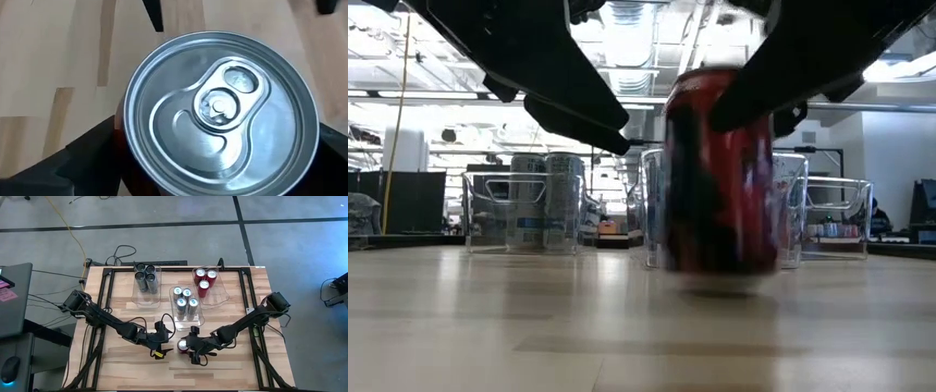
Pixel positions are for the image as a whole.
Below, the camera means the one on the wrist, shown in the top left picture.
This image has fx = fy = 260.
**Question:** closest to cam between the spot at pixel (72, 57) and the spot at pixel (288, 164)?
**Answer:** spot at pixel (288, 164)

**Question:** camera to the spot at pixel (87, 177) distance pls
Report lengths in millimetres.
**Answer:** 67

**Question:** If you stretched a string from the red can at (219, 125) straight to the spot at pixel (288, 164), how long would it be, in millimetres?
**Answer:** 20

**Question:** How far is the spot at pixel (57, 28) from where the picture was taken, in millimetres?
**Answer:** 258

**Question:** Which one is more distant from the lens: the spot at pixel (246, 93) or the spot at pixel (45, 11)?
**Answer:** spot at pixel (45, 11)

**Question:** The red can at (219, 125) and the spot at pixel (80, 54): how much farther off is the second one, in millimetres?
**Answer:** 167

